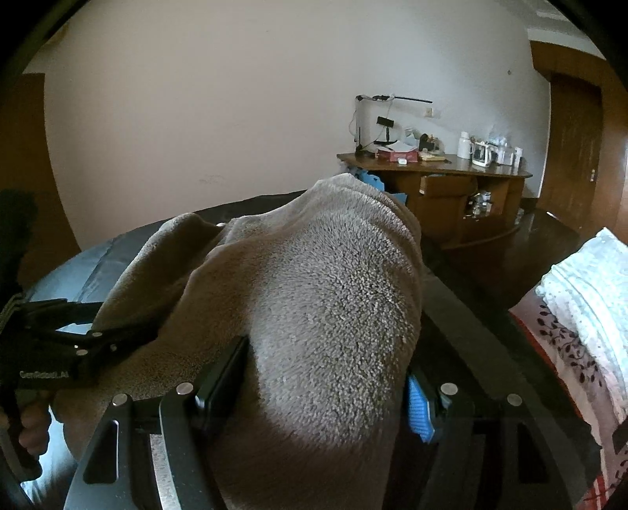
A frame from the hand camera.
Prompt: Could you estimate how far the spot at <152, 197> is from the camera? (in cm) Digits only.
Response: 133.0

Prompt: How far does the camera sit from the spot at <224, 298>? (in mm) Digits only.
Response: 113

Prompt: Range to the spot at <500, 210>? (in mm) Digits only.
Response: 1823

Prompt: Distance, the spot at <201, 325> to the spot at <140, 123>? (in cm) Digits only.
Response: 170.6

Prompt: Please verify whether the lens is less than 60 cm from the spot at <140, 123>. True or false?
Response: false

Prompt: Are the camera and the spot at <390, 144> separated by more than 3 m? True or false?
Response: false

